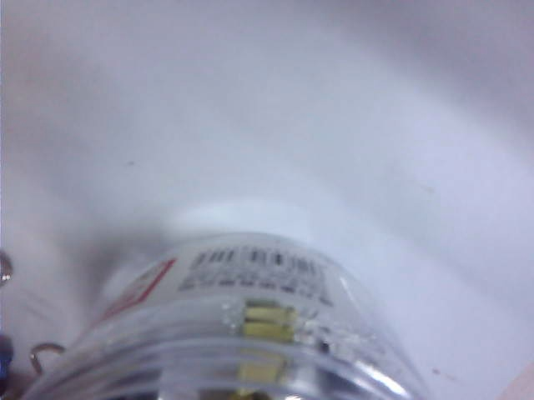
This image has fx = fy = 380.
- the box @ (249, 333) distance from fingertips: 0.021 metres
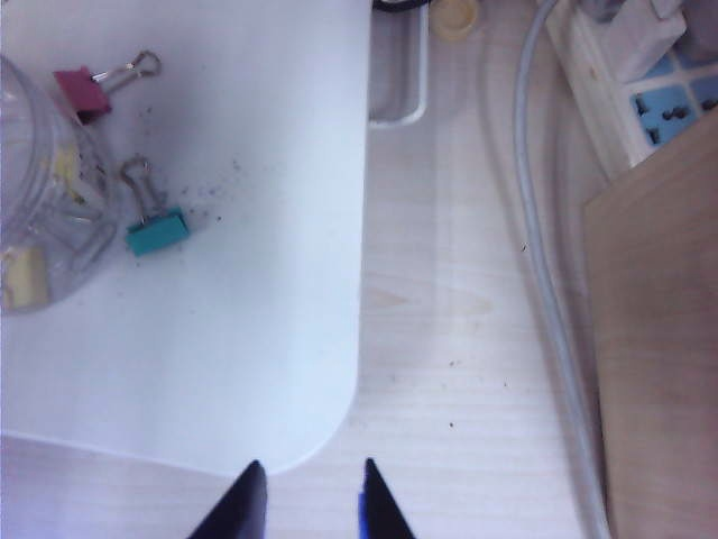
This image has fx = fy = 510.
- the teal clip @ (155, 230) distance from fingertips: 0.170 metres
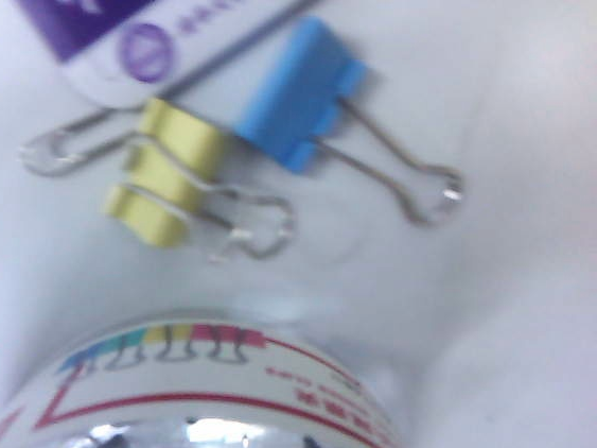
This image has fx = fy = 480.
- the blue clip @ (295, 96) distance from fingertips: 0.070 metres
